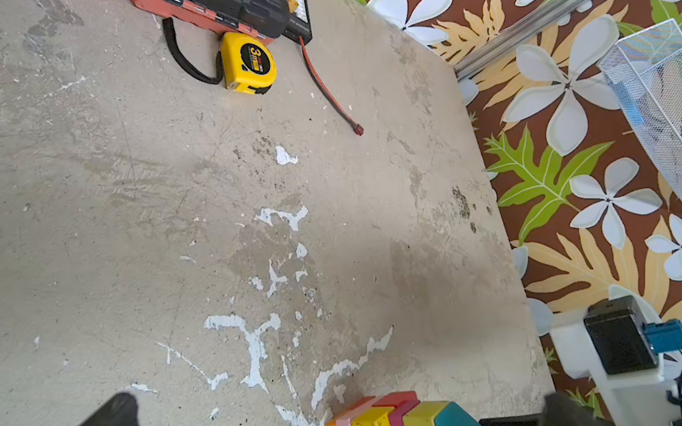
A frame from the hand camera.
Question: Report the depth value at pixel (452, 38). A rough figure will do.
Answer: 88 cm

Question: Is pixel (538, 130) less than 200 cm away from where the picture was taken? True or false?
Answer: true

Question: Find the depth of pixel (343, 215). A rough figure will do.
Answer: 47 cm

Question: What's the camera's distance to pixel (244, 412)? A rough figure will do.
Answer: 32 cm

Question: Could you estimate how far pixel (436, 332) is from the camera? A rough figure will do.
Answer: 53 cm

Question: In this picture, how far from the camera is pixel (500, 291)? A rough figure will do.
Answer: 70 cm

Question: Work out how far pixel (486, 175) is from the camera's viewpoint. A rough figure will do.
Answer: 84 cm

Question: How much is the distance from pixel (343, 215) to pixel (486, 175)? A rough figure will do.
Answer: 48 cm

